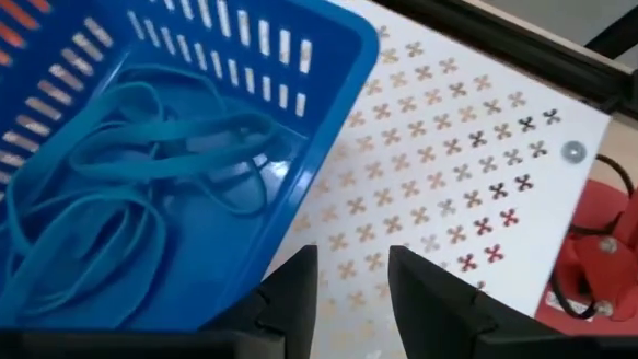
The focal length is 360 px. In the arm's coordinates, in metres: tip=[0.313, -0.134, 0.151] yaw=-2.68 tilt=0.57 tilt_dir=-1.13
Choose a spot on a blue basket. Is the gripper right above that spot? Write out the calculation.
Blue basket: pixel (60, 37)
Spot straight below the gripper: (346, 262)
Gap right in the image ≈ -0.111 m
Gap up in the image ≈ 0.084 m
Image right, in the arm's axes = (cos(yaw), sin(yaw)) = (cos(-2.68), sin(-2.68)) = (-0.895, -0.445)
Image up, in the arm's axes = (-sin(yaw), cos(yaw)) = (0.445, -0.895)
Move = gap right * image right + gap up * image up = -0.111 * (-0.895, -0.445) + 0.084 * (0.445, -0.895) = (0.137, -0.026) m
Target = tip + move = (0.313, -0.134) + (0.137, -0.026) = (0.450, -0.160) m
Length of the move = sqrt(0.137^2 + (-0.026)^2) = 0.139 m
Lined up (within 0.02 m)? 0.139 >= 0.02, so no
